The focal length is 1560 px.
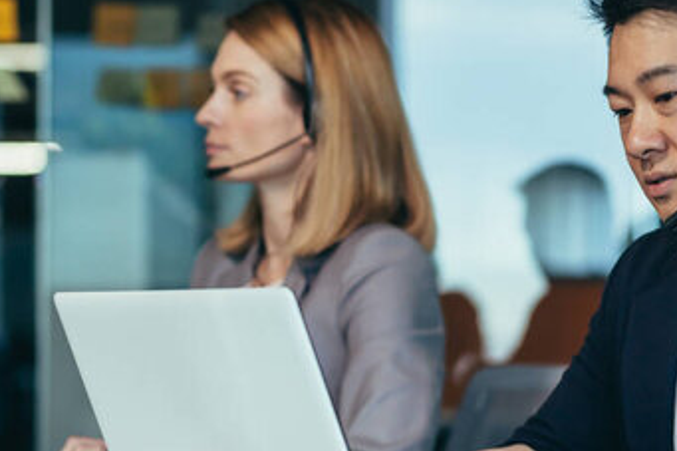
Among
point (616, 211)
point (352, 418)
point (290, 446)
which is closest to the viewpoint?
point (290, 446)

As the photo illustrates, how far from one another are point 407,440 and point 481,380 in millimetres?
170

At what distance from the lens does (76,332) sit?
1584mm

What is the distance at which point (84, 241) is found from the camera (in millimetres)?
4638

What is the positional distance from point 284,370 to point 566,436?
729mm

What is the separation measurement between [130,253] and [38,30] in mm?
709

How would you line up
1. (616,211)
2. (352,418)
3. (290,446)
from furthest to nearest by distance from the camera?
(616,211), (352,418), (290,446)

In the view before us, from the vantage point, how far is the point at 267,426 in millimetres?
1403

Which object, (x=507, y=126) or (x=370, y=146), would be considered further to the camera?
(x=507, y=126)

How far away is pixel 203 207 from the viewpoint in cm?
460

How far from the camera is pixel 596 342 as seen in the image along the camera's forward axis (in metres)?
2.06

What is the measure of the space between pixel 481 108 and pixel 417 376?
2128 mm

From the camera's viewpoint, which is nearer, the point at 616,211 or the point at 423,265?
the point at 423,265

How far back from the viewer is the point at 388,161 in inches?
105

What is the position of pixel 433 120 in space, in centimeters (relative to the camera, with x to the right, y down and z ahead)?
(27, -30, 447)

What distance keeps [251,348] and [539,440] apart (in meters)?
0.71

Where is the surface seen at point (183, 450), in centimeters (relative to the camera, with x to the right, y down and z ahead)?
(-15, 22, 152)

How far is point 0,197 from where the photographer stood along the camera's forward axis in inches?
182

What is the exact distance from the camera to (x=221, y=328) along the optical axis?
1.41m

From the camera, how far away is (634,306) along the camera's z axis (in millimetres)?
1978

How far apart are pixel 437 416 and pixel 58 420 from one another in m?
2.45

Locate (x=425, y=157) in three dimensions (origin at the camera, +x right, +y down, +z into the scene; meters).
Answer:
(0.25, -0.19, 4.47)

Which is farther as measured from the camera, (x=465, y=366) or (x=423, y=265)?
(x=465, y=366)
